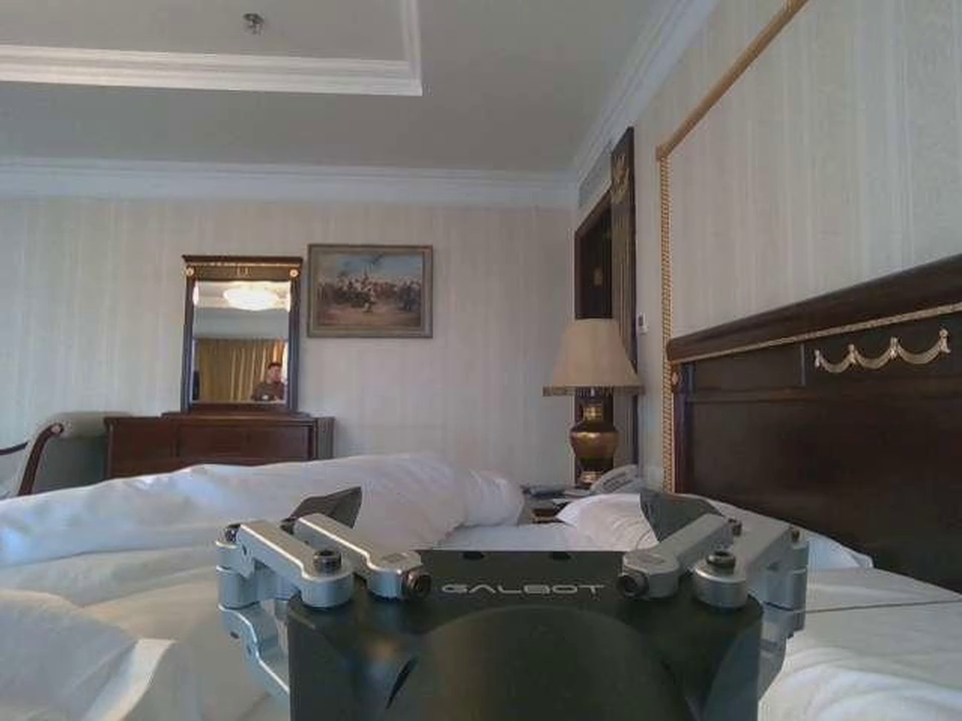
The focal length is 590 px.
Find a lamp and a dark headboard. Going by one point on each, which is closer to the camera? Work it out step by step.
Lamp: pixel (592, 367), depth: about 229.8 cm
Dark headboard: pixel (850, 454), depth: about 113.3 cm
Depths: 113.3 < 229.8
Closer to the camera: dark headboard
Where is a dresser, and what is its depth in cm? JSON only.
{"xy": [148, 443], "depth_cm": 303.8}
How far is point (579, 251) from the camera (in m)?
3.536
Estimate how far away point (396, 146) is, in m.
3.312
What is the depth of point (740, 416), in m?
1.562
